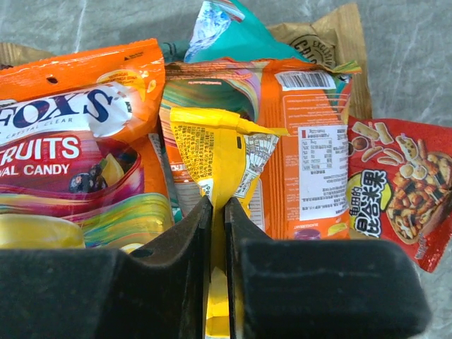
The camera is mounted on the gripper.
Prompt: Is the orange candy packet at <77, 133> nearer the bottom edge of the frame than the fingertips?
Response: No

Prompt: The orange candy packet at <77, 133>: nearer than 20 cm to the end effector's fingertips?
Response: Yes

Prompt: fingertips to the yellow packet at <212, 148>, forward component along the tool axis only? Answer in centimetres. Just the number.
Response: 1.5

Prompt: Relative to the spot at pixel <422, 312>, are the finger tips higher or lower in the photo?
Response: Higher

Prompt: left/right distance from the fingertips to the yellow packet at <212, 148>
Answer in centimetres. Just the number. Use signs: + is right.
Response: -0.7

